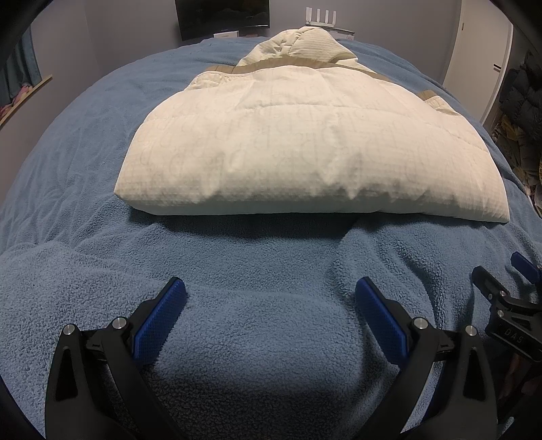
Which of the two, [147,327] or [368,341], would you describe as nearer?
[147,327]

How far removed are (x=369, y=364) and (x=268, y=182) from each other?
125 mm

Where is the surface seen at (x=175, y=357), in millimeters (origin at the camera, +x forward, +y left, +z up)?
(87, 53, -74)

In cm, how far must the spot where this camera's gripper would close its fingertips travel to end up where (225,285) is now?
3.3

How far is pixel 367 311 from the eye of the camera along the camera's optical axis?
9.9 cm

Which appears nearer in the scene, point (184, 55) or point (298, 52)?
point (298, 52)

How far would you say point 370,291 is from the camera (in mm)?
99

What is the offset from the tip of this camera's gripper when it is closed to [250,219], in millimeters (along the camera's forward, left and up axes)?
(30, 17, 36)

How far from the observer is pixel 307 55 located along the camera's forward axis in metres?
0.252

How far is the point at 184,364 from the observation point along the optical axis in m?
0.085

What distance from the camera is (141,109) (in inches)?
11.81

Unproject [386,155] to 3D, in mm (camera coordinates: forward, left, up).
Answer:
(113, -72, 42)

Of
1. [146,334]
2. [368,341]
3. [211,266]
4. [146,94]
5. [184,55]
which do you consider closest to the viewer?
[146,334]

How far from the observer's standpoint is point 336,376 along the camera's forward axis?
0.087 metres

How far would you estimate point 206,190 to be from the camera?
12.7 centimetres

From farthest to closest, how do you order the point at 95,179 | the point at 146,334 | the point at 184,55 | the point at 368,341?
the point at 184,55 > the point at 95,179 > the point at 368,341 > the point at 146,334

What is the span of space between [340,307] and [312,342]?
1.18 inches

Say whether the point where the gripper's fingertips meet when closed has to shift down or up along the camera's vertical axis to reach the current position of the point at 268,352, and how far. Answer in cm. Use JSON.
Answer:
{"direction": "down", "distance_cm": 3.5}

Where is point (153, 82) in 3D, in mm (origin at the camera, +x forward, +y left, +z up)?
(371, 295, 346)

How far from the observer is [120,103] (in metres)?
0.331

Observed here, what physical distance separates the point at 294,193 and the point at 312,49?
0.303 metres

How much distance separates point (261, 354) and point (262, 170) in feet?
0.338

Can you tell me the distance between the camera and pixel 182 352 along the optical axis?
0.293 ft

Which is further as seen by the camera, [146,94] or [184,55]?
[184,55]

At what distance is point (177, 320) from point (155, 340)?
3.2cm

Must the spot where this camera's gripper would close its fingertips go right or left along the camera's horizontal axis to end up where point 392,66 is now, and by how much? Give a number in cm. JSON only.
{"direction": "right", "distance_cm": 33.2}

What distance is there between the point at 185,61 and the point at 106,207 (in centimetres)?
52.7
